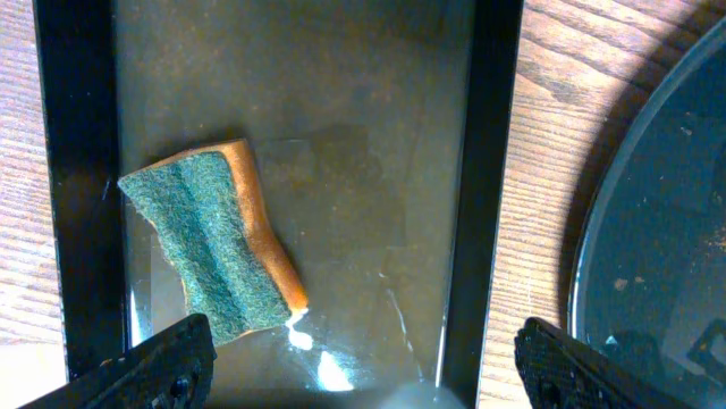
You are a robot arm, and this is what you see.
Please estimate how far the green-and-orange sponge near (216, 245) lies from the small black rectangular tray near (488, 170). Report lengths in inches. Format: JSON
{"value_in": 5.2}
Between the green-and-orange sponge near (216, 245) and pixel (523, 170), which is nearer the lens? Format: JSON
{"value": "green-and-orange sponge near (216, 245)"}
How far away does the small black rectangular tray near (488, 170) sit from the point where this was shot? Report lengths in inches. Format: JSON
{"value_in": 6.8}
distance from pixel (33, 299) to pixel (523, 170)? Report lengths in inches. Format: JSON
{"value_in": 10.7}
